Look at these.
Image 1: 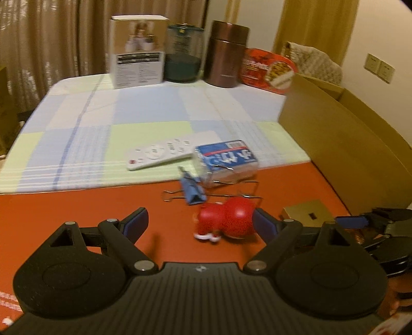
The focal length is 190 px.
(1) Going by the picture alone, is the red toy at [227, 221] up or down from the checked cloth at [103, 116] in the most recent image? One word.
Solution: Down.
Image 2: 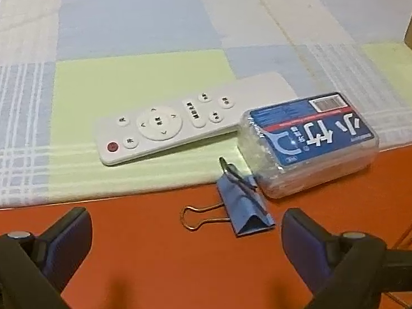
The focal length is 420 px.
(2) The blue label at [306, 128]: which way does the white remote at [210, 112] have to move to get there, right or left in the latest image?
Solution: Right.
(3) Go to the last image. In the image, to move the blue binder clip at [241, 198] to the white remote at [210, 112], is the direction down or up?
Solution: Up.
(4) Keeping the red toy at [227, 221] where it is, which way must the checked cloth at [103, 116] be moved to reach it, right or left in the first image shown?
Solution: Right.
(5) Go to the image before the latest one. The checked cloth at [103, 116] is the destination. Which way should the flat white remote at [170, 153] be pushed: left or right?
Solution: Left.
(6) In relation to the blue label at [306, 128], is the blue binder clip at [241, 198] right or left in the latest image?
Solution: Left.
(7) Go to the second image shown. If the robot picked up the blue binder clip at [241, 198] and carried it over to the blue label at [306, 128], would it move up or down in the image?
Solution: Up.
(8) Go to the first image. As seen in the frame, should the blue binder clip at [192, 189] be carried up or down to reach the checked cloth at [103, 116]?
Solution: Up.
